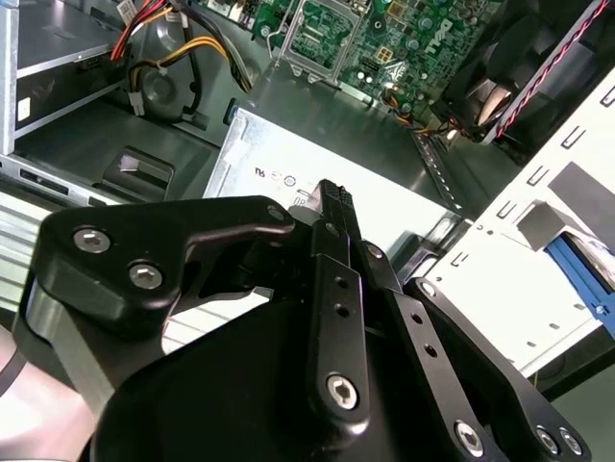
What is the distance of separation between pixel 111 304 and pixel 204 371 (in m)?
0.02

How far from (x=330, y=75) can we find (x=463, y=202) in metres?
0.14

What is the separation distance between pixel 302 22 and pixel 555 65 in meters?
0.18

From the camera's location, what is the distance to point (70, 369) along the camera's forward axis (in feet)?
0.23

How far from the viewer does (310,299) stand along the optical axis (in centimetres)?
8.7

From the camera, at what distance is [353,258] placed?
0.12 metres

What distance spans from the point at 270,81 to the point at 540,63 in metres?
0.15

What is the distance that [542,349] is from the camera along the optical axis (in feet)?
1.66

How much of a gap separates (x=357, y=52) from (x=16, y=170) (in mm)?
245

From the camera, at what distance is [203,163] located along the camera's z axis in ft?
1.07

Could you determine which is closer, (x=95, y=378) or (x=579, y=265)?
(x=95, y=378)

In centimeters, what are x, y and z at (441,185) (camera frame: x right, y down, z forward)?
(8.7, -2.8, 24.4)

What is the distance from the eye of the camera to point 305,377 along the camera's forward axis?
65 millimetres

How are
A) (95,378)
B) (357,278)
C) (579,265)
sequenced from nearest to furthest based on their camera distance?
(95,378)
(357,278)
(579,265)

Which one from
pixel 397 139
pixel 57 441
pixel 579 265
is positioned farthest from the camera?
pixel 57 441

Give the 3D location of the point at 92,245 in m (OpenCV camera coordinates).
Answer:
(-0.040, 0.003, 0.071)

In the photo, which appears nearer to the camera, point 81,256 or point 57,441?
point 81,256

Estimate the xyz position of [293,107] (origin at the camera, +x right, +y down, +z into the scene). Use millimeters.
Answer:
(-8, -74, 229)

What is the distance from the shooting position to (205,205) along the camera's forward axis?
0.334ft

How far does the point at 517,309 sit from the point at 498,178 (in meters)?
0.32

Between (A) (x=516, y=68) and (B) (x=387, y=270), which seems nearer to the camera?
(B) (x=387, y=270)

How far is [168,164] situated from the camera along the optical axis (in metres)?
0.21

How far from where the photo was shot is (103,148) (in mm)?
272
